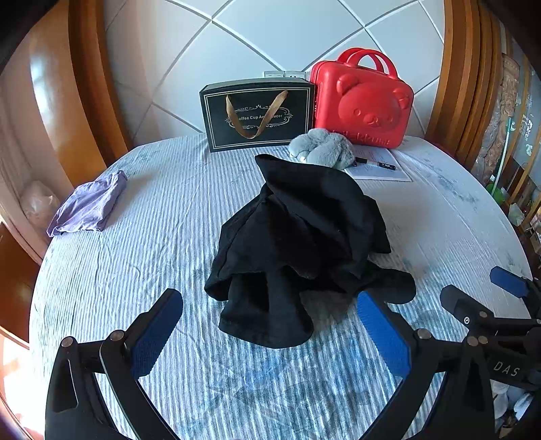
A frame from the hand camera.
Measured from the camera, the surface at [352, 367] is 19 cm away.
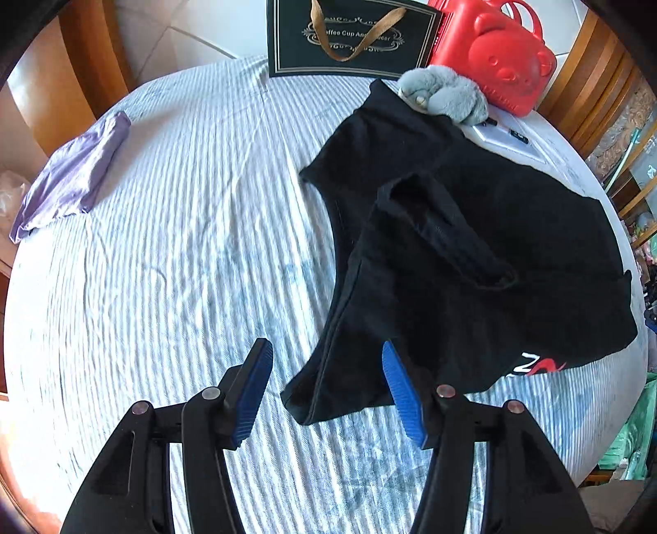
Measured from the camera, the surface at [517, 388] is 16 cm away.
